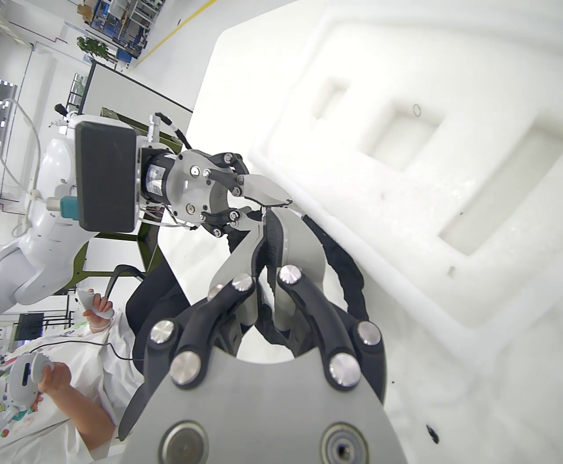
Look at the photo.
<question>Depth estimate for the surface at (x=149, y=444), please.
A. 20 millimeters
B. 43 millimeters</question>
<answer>B</answer>
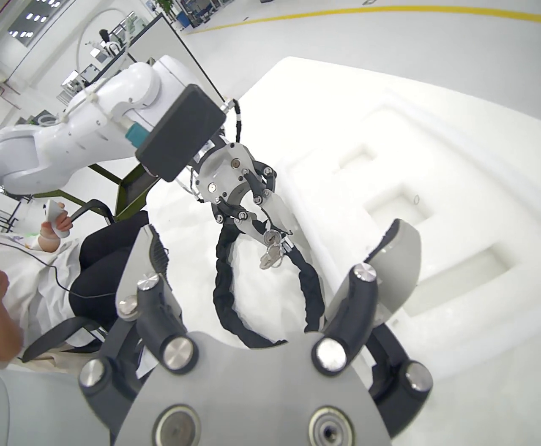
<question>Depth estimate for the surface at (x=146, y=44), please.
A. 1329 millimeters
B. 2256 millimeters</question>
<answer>A</answer>
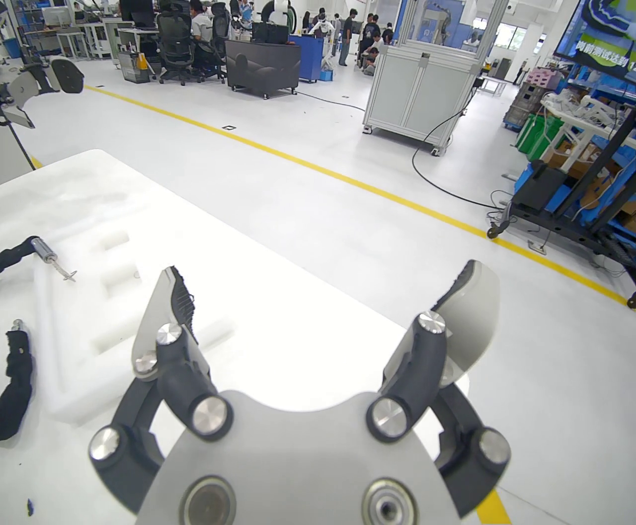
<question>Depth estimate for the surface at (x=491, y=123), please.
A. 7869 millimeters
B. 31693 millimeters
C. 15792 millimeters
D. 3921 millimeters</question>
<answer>D</answer>
